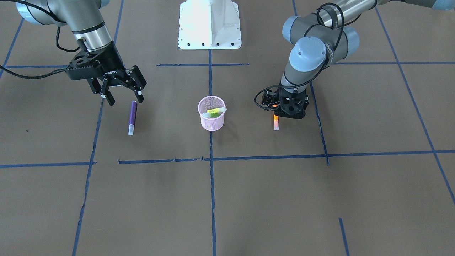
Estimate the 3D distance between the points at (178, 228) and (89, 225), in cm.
26.7
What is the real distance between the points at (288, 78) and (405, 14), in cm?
95.3
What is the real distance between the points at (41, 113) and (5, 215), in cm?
34.7
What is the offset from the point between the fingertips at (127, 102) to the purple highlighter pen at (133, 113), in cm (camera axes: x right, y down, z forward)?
-4.9, 1.8, 17.1
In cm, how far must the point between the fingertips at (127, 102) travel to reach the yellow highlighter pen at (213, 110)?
27.5
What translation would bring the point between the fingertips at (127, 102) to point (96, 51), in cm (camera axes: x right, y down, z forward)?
-1.4, -10.3, -14.1
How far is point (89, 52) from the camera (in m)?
0.56
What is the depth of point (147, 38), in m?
1.03
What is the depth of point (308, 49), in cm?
56.8
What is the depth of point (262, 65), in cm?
100.9
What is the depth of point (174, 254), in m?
0.72
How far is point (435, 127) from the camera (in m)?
0.92
